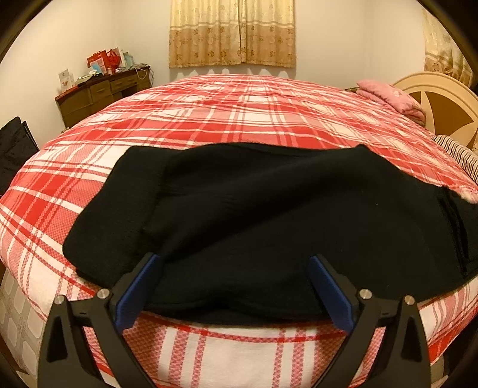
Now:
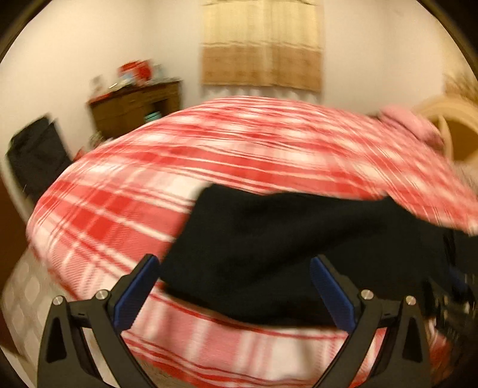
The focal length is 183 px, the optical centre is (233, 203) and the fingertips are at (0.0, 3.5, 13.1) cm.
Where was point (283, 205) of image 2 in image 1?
[222, 161]
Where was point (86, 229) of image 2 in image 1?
[25, 215]
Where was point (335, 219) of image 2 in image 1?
[293, 171]
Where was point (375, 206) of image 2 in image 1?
[347, 155]
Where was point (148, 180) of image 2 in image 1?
[85, 156]
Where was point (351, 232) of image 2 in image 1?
[318, 189]
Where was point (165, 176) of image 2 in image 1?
[100, 149]
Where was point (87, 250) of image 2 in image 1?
[23, 236]
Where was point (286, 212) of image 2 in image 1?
[225, 168]
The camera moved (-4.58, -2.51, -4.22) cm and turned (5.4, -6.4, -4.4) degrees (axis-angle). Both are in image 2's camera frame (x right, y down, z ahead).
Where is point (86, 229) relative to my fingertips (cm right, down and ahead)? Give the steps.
Match in image 1: (25, 215)
Lens distortion: too large to triangulate
Depth by eye ≈ 16.6 cm
Right of the camera ≈ -17.7 cm
Down from the camera ≈ 3.1 cm
Offset = (right, down, depth) - fingertips = (-17.7, 3.1, 16.6) - (0.0, 3.5, 13.1) = (-17.7, -0.4, 3.5) cm
Would the fingertips close on that exact spot? no
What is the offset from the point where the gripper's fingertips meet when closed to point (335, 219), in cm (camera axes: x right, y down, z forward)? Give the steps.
Match in image 1: (293, 171)
Lens distortion: too large to triangulate
Depth by eye ≈ 17.3 cm
Right of the camera ≈ 10.9 cm
Down from the camera ≈ 1.7 cm
Offset = (right, down, depth) - fingertips = (10.9, 1.7, 17.3) - (0.0, 3.5, 13.1) = (10.9, -1.8, 4.2) cm
Would the fingertips close on that exact spot? no
